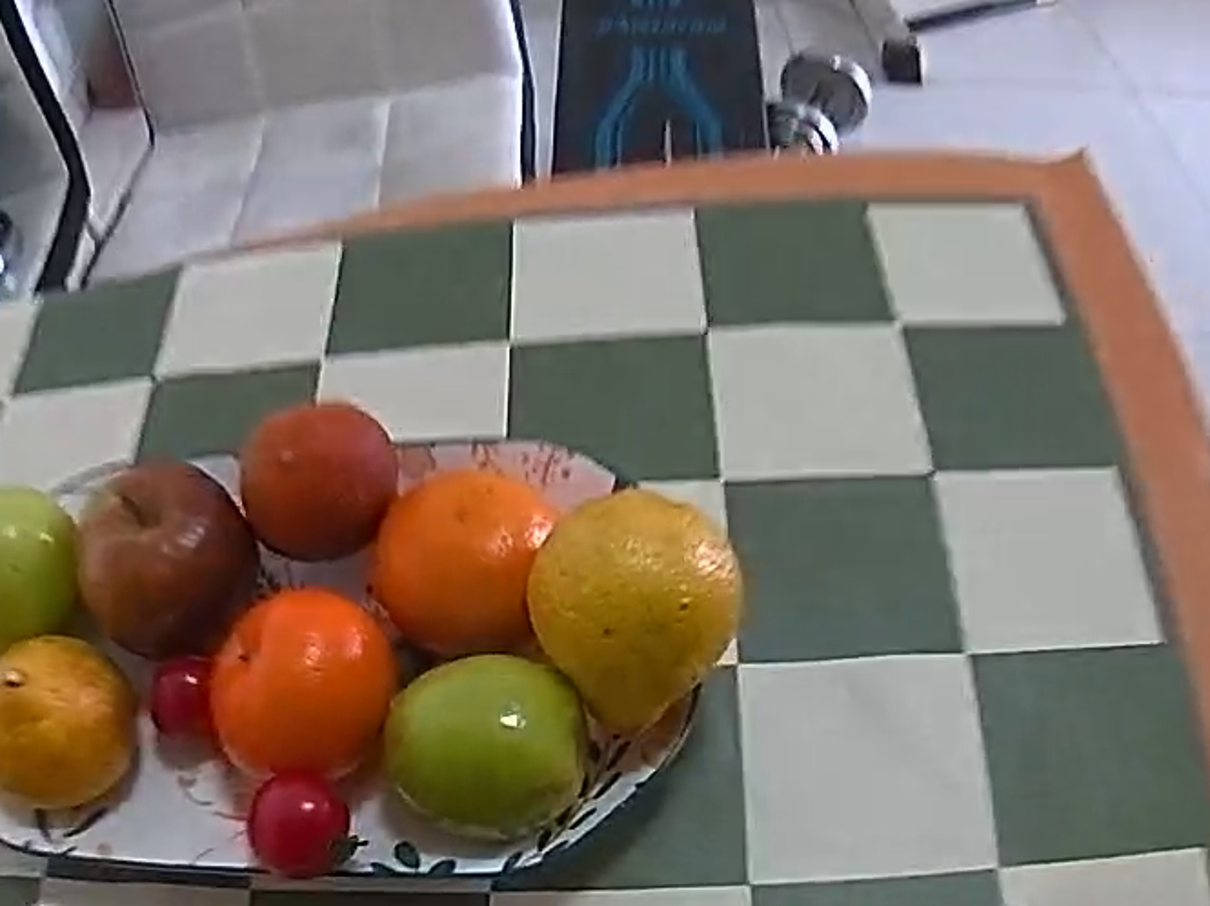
To tow the dark red apple closer to the centre of the photo, which side of it should the rope be tied to, left or right?
Answer: Right
Were the oval patterned plate at 181,845 exchanged with an item placed at the very middle of the picture, in which direction, right or left, would the oval patterned plate at 181,845 be carried?
Answer: Right
